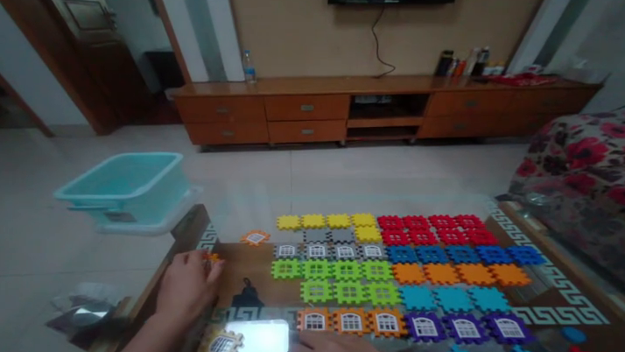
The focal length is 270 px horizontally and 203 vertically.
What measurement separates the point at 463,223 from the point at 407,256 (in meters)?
0.192

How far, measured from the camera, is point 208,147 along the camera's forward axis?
203.3 centimetres

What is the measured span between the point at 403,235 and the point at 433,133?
168.9 centimetres

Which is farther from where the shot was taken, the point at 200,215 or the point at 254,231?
the point at 200,215

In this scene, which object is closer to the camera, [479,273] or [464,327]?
[464,327]

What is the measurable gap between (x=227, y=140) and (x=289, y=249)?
1.570 meters

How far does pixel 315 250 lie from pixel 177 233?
0.425 metres

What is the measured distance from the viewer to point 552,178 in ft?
3.427

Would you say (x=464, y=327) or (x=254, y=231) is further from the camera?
(x=254, y=231)

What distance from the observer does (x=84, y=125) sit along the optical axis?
239.2 cm

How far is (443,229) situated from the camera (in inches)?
22.50

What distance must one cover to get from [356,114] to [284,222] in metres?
1.693

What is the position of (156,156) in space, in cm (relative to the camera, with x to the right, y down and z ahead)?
(-38.7, -6.0, 69.9)

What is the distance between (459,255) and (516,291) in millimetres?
427

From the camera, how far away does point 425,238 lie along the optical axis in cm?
54.7

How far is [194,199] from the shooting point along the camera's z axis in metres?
0.734

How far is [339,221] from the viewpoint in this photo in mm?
604

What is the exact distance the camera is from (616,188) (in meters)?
0.825

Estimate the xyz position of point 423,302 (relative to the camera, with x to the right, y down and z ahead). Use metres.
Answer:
(0.179, 0.265, 0.392)

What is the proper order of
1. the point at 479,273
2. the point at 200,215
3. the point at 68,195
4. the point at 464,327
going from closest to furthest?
the point at 464,327 < the point at 479,273 < the point at 68,195 < the point at 200,215

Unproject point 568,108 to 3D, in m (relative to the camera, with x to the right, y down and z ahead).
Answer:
(1.599, -0.537, 1.828)

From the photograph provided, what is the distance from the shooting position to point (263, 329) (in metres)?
0.817

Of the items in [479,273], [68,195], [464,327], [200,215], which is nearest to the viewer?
[464,327]
